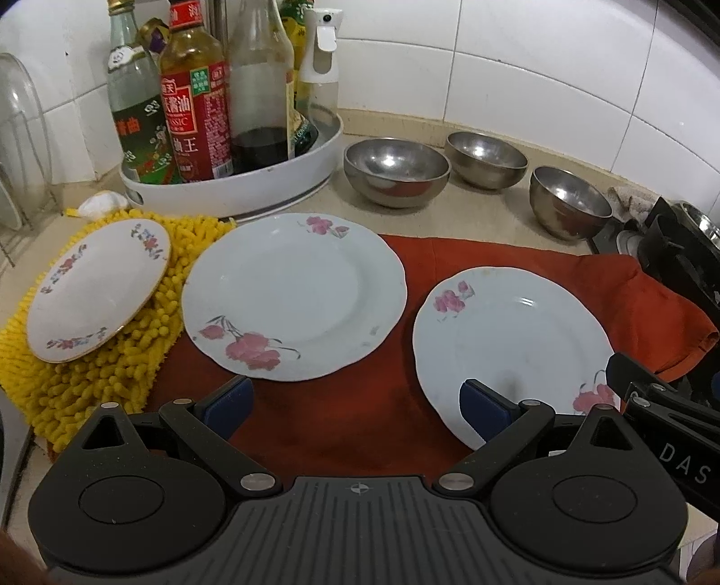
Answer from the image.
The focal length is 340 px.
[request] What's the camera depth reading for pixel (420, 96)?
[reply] Roughly 0.453 metres
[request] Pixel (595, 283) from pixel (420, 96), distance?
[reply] Roughly 0.379 metres
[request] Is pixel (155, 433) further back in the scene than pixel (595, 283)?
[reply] No
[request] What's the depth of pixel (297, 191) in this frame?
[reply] Roughly 0.338 metres
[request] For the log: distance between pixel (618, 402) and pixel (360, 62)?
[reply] Roughly 0.540 metres
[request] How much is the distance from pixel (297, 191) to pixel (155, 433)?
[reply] Roughly 0.299 metres
